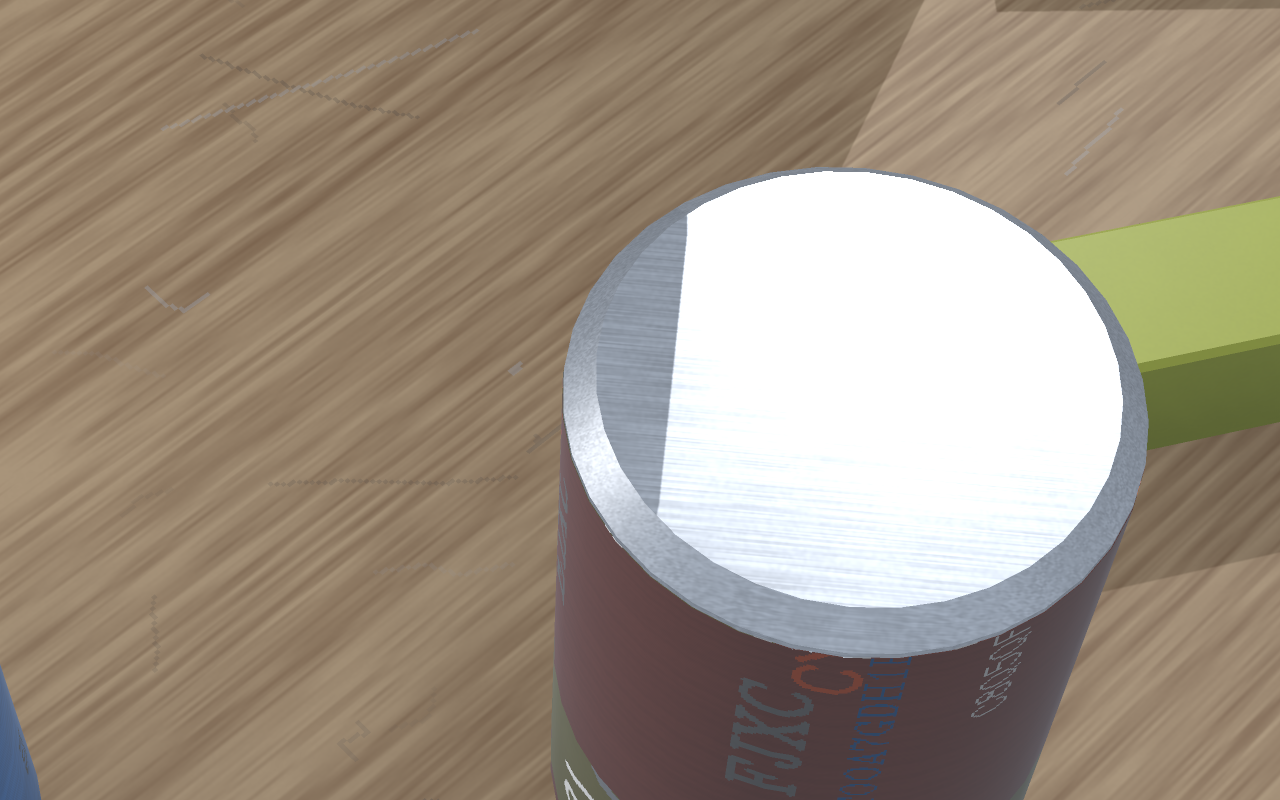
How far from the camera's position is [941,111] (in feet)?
1.636

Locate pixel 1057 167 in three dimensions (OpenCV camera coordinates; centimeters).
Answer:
(7.8, -4.3, 49.2)

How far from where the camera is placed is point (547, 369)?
462 mm

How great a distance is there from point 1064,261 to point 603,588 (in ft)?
0.241

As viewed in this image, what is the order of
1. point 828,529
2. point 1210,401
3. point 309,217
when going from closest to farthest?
point 828,529
point 1210,401
point 309,217

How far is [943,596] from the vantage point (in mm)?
312

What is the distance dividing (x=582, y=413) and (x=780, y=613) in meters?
0.037

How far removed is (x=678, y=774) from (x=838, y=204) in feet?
0.258

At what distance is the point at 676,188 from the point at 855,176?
0.140m

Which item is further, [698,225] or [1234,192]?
[1234,192]

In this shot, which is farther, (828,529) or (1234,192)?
(1234,192)

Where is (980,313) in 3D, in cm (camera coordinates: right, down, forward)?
(4.3, -1.1, 33.6)

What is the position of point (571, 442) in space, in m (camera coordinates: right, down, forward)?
(-0.008, 0.005, 0.327)

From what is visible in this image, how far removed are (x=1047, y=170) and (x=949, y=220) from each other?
0.153 m

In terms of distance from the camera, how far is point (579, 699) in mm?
366

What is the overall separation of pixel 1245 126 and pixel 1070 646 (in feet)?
0.622

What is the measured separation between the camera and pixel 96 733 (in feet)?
1.374

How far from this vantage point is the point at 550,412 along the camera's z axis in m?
0.457

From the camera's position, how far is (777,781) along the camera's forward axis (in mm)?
342

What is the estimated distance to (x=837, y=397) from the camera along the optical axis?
32.7 centimetres

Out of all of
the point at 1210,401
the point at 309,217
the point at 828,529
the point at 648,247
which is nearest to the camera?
the point at 828,529

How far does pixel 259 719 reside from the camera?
0.421m

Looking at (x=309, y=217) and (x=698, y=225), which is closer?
(x=698, y=225)
